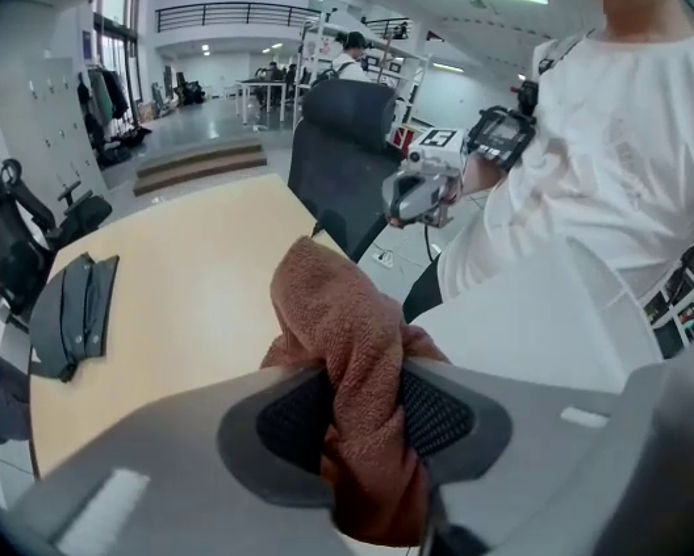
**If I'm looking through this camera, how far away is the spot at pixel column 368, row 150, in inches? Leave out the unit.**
18.4

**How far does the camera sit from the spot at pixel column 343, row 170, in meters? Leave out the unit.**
0.546

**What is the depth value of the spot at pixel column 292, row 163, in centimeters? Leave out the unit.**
67.7

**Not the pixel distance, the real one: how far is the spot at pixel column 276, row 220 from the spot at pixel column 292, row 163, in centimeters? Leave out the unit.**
26.8

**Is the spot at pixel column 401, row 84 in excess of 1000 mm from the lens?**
yes

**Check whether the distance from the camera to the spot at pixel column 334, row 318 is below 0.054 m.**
no

